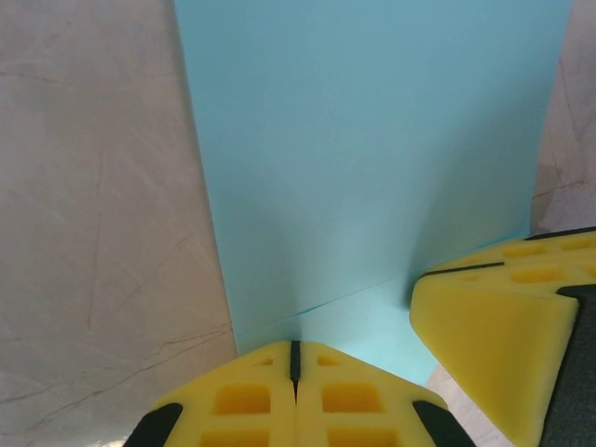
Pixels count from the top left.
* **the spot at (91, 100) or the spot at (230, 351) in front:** the spot at (91, 100)
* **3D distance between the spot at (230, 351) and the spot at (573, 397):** 7.0cm
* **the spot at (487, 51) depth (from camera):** 8.7cm
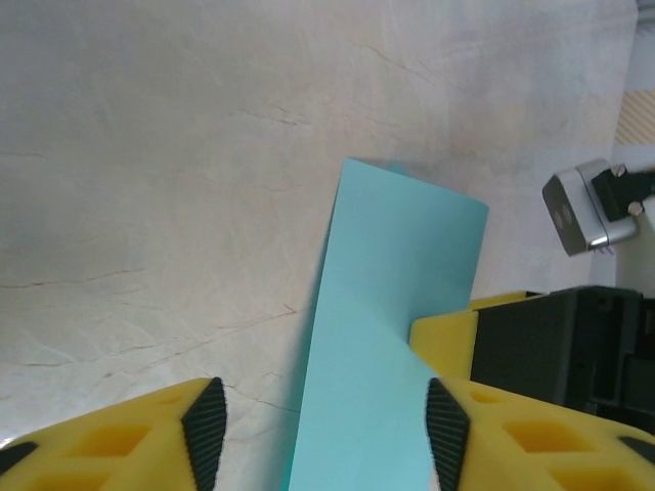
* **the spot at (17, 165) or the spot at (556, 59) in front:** the spot at (17, 165)
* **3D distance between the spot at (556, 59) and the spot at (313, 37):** 31.7cm
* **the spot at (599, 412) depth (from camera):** 15.3cm
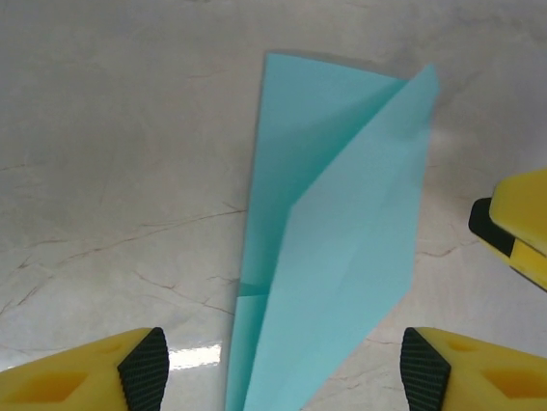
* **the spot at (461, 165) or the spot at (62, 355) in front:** the spot at (62, 355)
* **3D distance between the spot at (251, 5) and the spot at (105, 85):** 6.4cm
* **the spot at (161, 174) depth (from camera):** 14.0cm
